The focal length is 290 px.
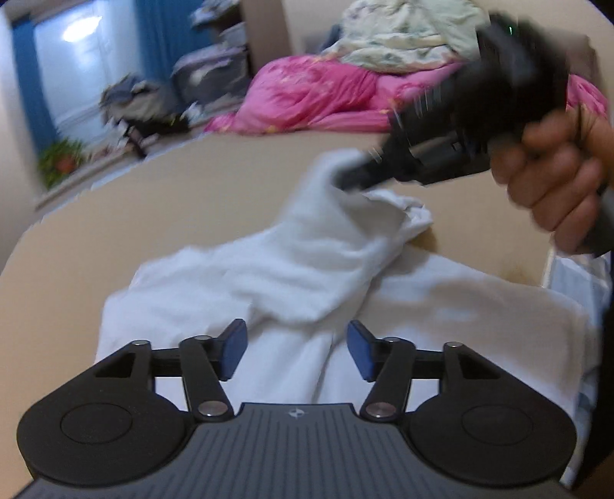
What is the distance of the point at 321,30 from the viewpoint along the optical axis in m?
1.582

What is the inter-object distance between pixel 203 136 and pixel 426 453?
1.696 metres

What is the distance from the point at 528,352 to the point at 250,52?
2498mm

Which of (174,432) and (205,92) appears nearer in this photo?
(174,432)

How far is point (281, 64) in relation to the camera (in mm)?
1187

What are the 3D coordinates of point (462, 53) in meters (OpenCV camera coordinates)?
(0.615, -0.766, 0.751)

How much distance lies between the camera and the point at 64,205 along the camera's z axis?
3.425 ft

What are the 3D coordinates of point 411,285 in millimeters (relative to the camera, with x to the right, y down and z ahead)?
(125, 36, 309)

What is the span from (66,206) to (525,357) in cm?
160.4

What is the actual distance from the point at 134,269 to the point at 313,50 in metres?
1.835

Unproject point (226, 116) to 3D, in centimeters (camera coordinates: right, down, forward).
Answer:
(-42.0, -77.3, 142.9)

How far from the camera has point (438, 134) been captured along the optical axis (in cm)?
16.1

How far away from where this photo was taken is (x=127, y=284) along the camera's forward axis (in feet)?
1.346

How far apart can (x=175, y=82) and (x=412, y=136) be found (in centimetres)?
256.7

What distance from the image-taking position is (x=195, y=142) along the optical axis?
4.464 feet

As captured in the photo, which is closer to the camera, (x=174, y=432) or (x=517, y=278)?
(x=174, y=432)

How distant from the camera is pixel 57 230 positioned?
2.486 feet

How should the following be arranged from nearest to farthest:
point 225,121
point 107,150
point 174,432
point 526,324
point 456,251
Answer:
point 174,432 → point 526,324 → point 456,251 → point 225,121 → point 107,150

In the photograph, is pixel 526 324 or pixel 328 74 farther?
pixel 328 74

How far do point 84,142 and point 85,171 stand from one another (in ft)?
1.733

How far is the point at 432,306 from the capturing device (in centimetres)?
28.1

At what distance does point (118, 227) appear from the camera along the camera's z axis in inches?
24.53

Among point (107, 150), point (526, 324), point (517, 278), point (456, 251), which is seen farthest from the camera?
point (107, 150)
